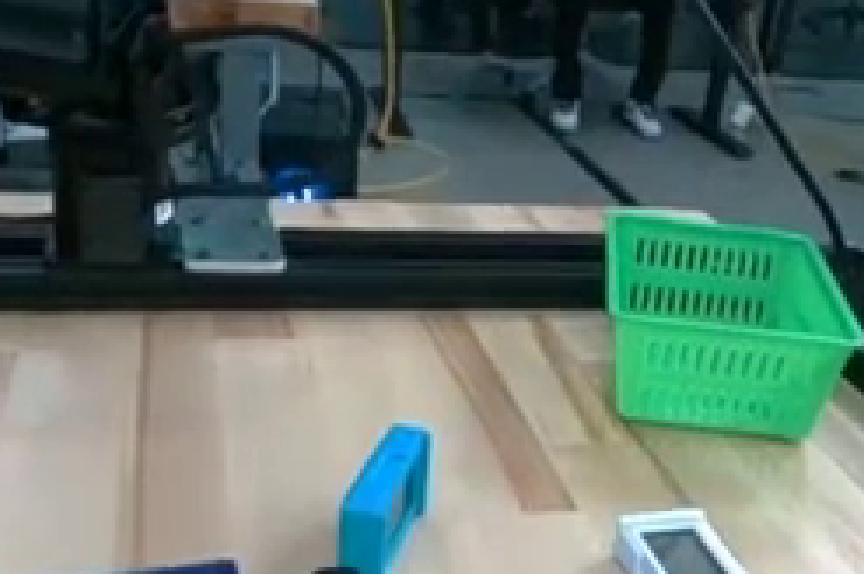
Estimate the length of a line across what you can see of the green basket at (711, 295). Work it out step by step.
Physical size: about 11.2 cm
Opposite edges: (608, 313), (862, 343)
Size in the image = sqrt((862 - 608)^2 + (343 - 313)^2) = 256 px
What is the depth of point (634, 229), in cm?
61.2
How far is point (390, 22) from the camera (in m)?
3.851
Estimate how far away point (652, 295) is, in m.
0.623
